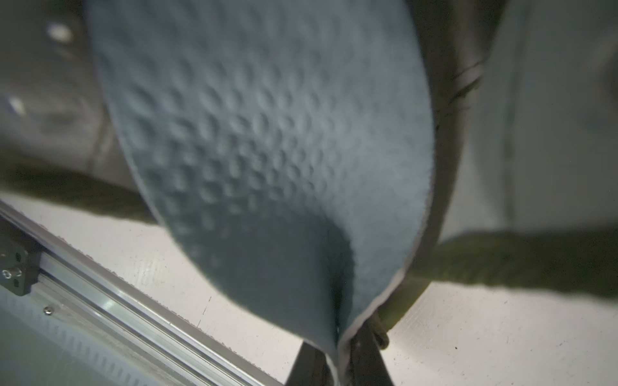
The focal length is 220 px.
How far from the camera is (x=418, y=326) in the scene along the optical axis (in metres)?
0.170

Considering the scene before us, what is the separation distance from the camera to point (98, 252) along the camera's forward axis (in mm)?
211

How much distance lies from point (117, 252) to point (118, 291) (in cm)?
4.3

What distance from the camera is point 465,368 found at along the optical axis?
6.77 inches

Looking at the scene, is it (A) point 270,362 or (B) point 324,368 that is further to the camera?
(A) point 270,362

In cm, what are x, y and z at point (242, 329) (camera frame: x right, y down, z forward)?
(-7.0, 11.5, 20.2)

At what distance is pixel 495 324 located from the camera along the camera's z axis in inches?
6.27

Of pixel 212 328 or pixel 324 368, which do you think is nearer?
pixel 324 368

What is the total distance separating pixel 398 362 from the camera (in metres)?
0.181

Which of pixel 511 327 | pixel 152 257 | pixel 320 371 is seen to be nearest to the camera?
pixel 320 371

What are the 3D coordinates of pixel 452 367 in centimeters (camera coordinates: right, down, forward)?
(10.8, 12.7, 17.4)

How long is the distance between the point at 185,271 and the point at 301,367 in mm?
179

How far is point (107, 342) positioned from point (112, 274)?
0.274 ft

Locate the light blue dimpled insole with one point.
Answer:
(267, 150)

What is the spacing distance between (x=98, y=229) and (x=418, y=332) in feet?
0.973

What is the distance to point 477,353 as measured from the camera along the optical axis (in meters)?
0.167

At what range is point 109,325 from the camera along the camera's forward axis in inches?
9.17

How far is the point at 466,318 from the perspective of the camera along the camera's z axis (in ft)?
0.531
